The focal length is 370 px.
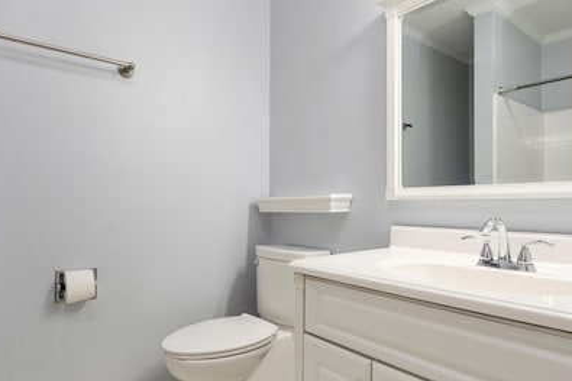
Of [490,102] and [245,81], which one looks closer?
[490,102]

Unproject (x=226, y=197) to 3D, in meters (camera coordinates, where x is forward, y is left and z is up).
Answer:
(1.93, 0.32, -0.04)

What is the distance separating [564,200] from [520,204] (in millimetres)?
107

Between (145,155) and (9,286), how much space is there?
727 millimetres

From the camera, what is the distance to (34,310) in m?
1.39

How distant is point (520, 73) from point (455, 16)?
1.07ft

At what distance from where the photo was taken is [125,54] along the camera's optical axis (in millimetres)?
1634

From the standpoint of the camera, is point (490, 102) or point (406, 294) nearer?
point (406, 294)

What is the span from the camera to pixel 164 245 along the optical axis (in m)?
1.72

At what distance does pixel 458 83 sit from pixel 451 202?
42 cm

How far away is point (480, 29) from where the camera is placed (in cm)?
126

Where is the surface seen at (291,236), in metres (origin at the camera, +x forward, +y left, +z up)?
(1.93, -0.03, -0.25)

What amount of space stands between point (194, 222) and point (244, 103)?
697mm

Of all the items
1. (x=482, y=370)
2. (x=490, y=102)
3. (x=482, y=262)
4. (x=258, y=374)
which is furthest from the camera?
(x=258, y=374)

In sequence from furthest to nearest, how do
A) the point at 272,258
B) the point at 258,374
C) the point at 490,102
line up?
the point at 272,258, the point at 258,374, the point at 490,102

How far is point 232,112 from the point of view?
1961 mm

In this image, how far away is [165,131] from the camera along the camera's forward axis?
5.70 feet

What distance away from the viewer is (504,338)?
2.11ft

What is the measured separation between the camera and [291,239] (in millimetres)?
1930

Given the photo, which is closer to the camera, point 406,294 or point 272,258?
point 406,294

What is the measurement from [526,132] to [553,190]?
7.9 inches

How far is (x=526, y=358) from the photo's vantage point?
61 centimetres

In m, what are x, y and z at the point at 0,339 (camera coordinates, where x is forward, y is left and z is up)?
(1.32, 1.06, -0.56)
